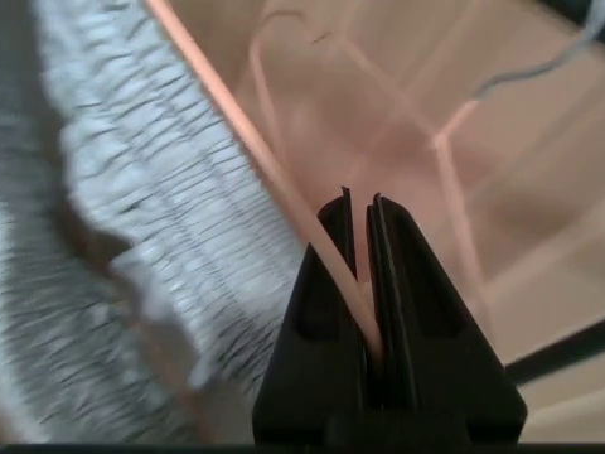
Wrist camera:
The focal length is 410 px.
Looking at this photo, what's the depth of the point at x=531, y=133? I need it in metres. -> 0.504 metres
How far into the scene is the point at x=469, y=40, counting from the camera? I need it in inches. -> 17.6 inches
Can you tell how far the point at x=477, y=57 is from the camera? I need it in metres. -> 0.456 metres
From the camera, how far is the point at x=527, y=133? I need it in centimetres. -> 50.5 centimetres
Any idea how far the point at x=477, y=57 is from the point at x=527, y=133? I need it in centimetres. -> 12.7 centimetres
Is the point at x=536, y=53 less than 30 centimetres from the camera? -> no
